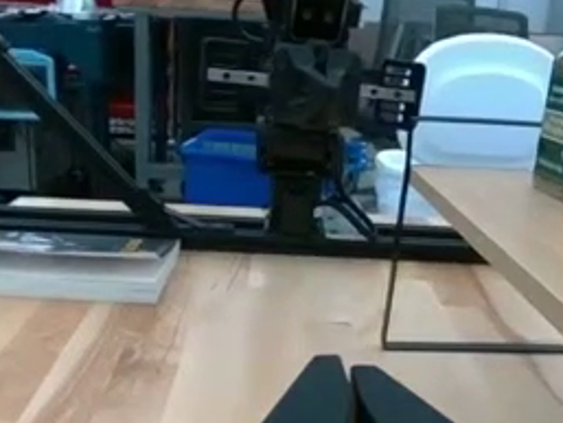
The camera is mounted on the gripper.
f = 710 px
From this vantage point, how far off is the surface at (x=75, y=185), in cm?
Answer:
294.6 cm
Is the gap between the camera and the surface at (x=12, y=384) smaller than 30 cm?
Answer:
nope
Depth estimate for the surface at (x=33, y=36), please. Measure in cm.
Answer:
253.7 cm
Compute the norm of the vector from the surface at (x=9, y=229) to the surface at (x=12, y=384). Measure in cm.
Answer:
31.0 cm
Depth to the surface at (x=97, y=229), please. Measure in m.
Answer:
0.751 m
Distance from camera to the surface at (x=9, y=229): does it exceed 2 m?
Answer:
nope
